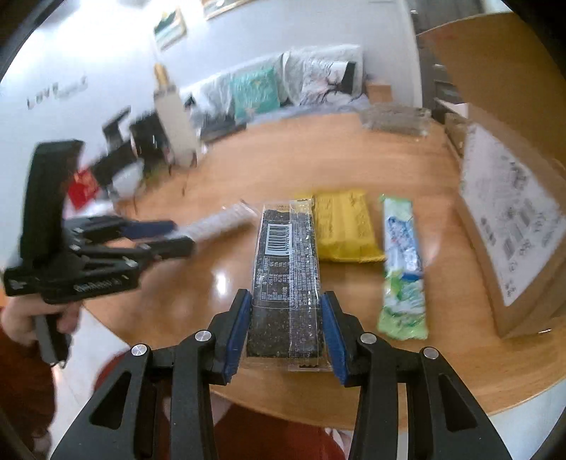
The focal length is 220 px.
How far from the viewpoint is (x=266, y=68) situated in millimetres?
1310

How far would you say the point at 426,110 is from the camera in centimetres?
36.7

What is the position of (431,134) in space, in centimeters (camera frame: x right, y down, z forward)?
(33.1, -23.8, 35.5)

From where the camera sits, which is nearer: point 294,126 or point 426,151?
point 426,151

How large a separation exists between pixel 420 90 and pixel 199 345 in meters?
2.038

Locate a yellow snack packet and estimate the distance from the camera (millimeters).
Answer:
(343,226), 176 millimeters

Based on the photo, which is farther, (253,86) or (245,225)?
(253,86)

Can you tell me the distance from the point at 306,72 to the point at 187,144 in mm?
1349

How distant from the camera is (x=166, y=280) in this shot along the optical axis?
19.6 centimetres

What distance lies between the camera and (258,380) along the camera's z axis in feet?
0.373

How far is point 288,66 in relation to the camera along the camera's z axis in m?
1.278

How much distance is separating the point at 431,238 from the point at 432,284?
5.2cm

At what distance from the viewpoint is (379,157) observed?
29.4cm

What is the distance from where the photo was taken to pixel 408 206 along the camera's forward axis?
0.174 meters

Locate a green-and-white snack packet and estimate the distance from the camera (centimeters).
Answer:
[404, 268], 13.2 centimeters

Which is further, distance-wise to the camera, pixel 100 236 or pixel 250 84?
pixel 250 84

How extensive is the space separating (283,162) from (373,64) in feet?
5.457

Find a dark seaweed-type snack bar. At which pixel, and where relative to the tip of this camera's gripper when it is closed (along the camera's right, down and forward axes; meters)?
[287,279], offset (0.002, -0.013, 0.005)

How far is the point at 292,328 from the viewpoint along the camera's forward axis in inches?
4.42

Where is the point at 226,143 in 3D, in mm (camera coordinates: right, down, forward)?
(-152, -269, 542)

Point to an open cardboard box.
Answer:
(512, 226)
